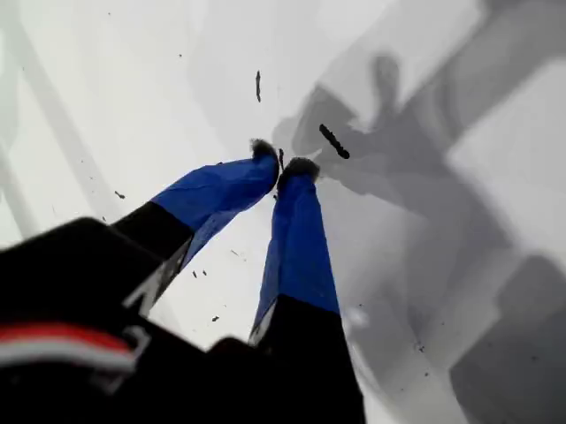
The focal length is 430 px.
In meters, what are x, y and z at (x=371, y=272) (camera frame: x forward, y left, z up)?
(0.167, -0.035, -0.023)

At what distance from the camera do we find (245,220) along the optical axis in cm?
19.9

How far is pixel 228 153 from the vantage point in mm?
191

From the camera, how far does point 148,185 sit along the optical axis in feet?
0.80

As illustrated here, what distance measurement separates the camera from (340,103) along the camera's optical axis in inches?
5.84

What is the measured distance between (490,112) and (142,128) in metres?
0.17

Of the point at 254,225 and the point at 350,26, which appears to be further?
the point at 254,225

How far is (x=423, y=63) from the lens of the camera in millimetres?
126

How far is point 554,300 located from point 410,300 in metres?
0.05

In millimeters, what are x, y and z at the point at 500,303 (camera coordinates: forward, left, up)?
(138, -70, -29)

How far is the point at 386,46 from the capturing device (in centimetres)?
13.1

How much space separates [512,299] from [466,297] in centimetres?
1.4

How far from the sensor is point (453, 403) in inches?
6.41

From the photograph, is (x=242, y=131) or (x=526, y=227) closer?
(x=526, y=227)

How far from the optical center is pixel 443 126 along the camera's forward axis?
129 mm

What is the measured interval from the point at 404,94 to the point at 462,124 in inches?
0.77

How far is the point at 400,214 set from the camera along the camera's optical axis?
150 mm

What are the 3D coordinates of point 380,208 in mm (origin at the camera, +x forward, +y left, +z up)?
(154, -36, 1)

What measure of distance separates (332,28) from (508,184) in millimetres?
72

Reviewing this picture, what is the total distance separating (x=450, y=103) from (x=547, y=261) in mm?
53
